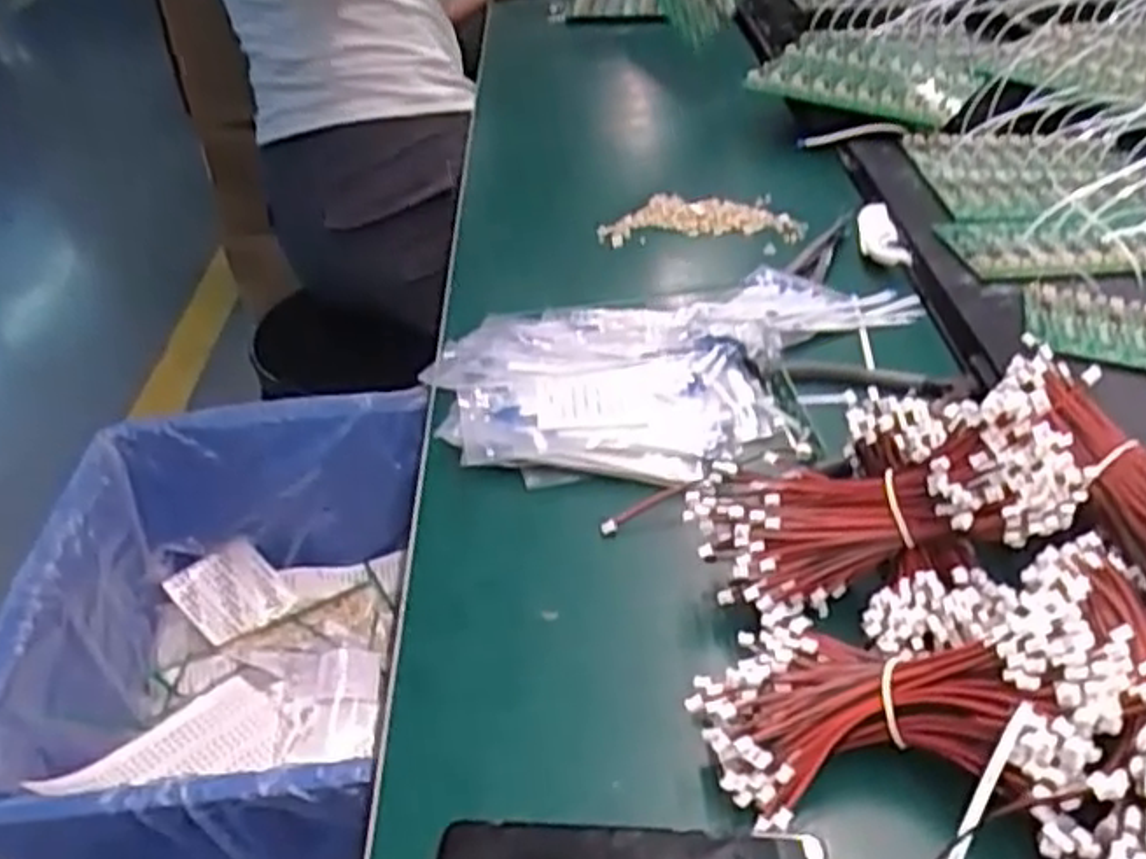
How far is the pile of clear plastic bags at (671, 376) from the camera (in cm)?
66.8
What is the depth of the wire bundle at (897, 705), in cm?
43.5
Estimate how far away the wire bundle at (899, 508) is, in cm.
49.7
